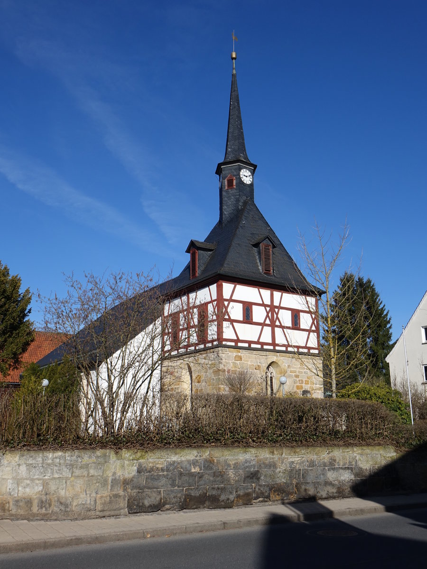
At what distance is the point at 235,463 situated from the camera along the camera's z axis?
1083 cm

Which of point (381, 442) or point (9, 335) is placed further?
point (9, 335)

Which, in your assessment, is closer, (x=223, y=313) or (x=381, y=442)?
(x=381, y=442)

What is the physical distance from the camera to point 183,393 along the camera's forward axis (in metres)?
11.7

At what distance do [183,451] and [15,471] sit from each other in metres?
3.12

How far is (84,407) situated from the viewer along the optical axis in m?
10.4

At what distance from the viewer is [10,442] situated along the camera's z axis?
8.95 metres

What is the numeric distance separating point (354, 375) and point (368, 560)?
3090 centimetres

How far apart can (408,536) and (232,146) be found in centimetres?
2615

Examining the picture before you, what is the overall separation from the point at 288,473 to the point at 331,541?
335cm

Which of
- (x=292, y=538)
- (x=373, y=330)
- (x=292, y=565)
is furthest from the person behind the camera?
(x=373, y=330)

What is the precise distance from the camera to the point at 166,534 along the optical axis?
844 cm

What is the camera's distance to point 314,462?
1191 cm

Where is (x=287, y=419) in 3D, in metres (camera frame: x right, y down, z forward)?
(1.70, 3.12, 12.12)

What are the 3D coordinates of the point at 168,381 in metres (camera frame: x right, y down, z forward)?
(-2.19, 4.73, 25.61)

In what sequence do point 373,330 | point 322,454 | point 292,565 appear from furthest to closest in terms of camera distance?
point 373,330, point 322,454, point 292,565

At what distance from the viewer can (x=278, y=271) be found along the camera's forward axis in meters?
26.8

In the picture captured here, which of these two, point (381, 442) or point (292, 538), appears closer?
point (292, 538)

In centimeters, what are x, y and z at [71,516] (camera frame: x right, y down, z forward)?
(-245, 399, 905)

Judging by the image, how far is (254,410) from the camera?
38.7 feet

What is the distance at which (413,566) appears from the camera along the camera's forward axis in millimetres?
6582

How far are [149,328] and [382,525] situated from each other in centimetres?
1346

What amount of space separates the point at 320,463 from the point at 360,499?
134 cm
